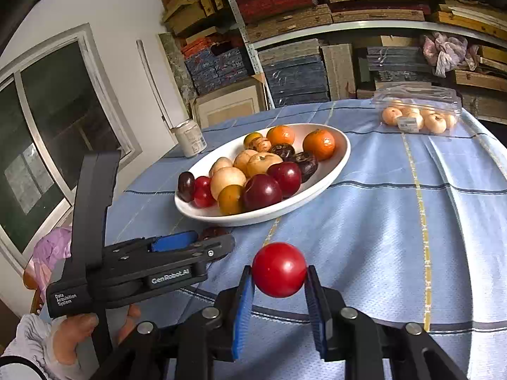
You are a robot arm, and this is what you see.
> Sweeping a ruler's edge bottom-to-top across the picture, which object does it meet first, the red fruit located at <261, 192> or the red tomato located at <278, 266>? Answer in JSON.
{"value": "the red tomato"}
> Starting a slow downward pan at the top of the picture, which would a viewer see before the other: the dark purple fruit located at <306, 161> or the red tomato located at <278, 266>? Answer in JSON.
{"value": "the dark purple fruit"}
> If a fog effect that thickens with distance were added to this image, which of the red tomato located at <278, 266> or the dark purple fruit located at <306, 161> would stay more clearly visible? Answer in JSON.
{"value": "the red tomato"}
